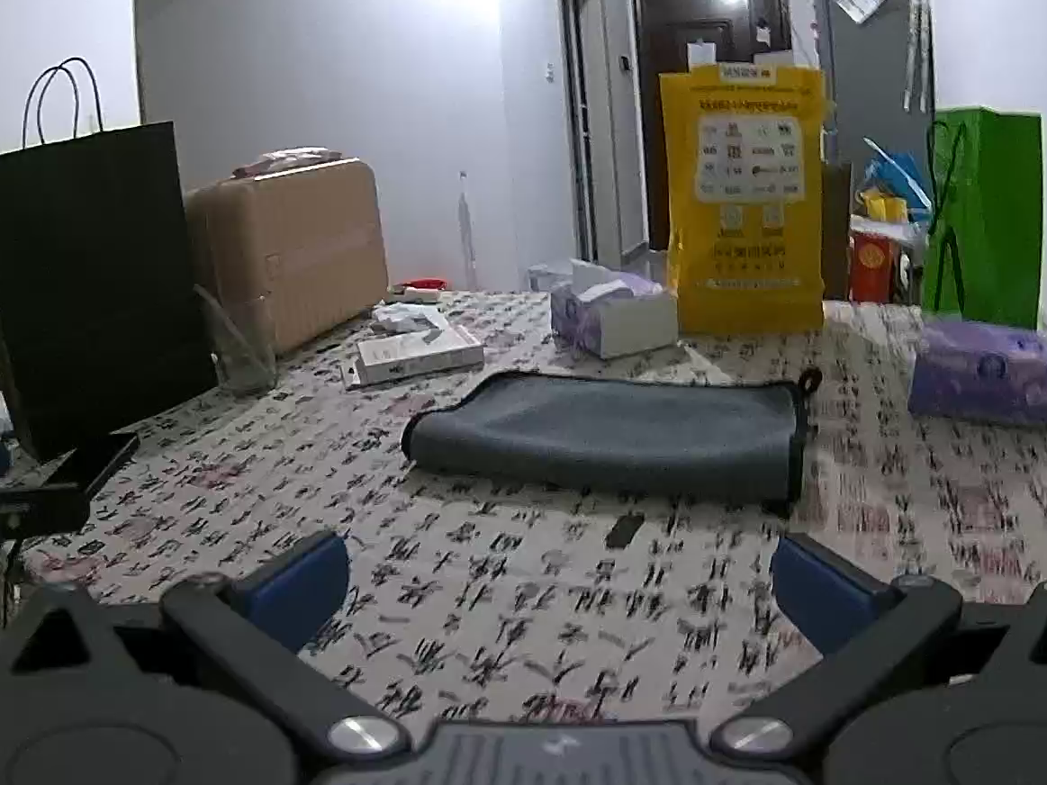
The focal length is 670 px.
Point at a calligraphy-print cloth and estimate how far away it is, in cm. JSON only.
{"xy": [494, 599], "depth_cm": 36.0}
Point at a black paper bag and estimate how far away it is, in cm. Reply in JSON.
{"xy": [78, 254], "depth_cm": 55.3}
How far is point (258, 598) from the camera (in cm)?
9.2
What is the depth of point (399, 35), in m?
3.004
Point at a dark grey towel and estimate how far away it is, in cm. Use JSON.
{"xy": [729, 445], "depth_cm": 44.9}
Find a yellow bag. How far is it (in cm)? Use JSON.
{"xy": [744, 128], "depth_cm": 65.2}
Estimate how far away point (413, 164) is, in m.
3.222
